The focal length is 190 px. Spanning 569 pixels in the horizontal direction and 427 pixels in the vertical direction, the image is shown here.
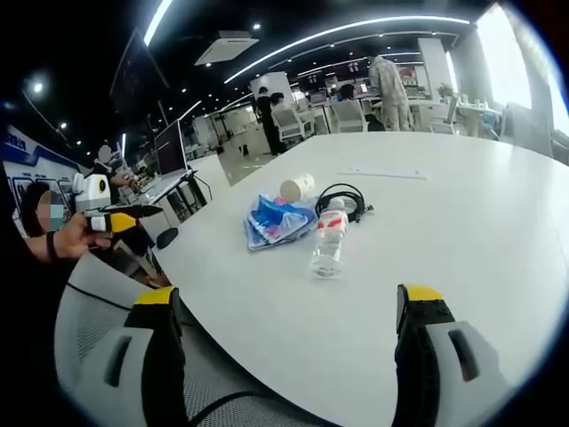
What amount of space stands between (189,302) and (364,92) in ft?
11.337

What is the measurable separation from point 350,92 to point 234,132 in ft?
12.857

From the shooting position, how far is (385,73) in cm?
175.6

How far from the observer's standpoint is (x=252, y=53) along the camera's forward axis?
3.153 meters

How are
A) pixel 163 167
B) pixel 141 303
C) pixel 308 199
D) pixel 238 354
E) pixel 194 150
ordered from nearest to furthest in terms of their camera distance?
pixel 141 303 → pixel 238 354 → pixel 308 199 → pixel 163 167 → pixel 194 150

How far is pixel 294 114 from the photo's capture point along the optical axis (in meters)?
2.796

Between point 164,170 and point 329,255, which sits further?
point 164,170

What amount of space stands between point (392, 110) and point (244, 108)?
13.975 feet

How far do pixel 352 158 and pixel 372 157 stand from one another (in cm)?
8.1

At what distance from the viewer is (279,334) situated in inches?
8.51

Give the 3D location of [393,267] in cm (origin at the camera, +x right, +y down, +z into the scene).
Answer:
(16.5, 8.9, 25.0)

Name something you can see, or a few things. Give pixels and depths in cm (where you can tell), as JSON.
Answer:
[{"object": "thin paper strip", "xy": [381, 174], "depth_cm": 50.4}, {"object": "white table", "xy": [462, 230]}, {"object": "blue packet", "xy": [278, 220], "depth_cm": 39.2}]

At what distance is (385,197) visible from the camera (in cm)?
41.0

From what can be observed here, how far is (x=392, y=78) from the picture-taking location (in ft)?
5.768

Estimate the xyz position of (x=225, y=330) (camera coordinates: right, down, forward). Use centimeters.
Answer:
(-9.7, 18.8, 23.8)

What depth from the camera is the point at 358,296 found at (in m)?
0.232

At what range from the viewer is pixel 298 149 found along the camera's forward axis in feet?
3.358

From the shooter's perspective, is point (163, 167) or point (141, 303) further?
point (163, 167)
